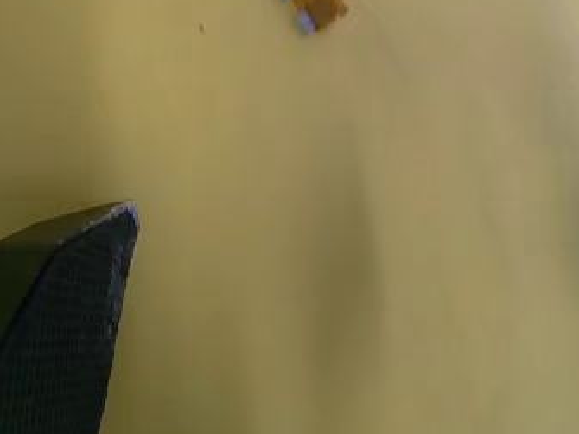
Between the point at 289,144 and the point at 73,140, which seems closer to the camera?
the point at 73,140

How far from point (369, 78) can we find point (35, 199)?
0.097 metres

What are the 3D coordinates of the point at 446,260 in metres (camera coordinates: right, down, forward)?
(0.040, 0.011, 0.175)

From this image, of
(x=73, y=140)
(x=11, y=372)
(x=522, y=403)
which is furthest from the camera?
(x=522, y=403)

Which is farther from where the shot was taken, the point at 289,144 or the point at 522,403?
the point at 522,403

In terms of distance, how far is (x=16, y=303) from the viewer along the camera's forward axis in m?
0.066

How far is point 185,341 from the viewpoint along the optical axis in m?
0.111

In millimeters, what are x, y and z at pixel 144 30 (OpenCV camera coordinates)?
(-25, -32, 116)

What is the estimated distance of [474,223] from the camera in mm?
192

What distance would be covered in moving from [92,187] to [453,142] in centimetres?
11.8

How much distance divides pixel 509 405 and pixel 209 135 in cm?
11.6

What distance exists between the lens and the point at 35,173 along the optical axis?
95 millimetres

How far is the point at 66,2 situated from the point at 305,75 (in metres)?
0.058

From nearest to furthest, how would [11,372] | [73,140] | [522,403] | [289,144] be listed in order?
1. [11,372]
2. [73,140]
3. [289,144]
4. [522,403]

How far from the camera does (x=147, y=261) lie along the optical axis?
10.5cm

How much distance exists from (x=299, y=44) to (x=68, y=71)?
0.201 feet

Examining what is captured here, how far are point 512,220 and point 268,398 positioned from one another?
0.119 m

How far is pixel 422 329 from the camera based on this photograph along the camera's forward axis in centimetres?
16.0

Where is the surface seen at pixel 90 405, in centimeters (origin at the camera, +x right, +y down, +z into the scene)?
(-2.4, 2.2, 8.3)

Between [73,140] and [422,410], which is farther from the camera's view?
[422,410]

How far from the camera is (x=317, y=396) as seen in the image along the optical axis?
0.413 ft

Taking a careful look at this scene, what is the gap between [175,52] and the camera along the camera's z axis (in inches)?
4.75

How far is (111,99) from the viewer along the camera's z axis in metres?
0.109
